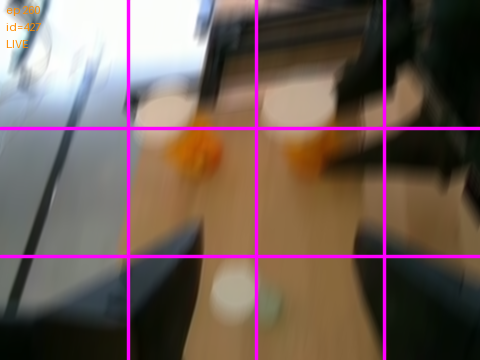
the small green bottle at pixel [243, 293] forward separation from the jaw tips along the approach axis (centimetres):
7
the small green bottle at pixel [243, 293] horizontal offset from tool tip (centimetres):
1 left
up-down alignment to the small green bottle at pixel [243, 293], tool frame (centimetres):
7 down
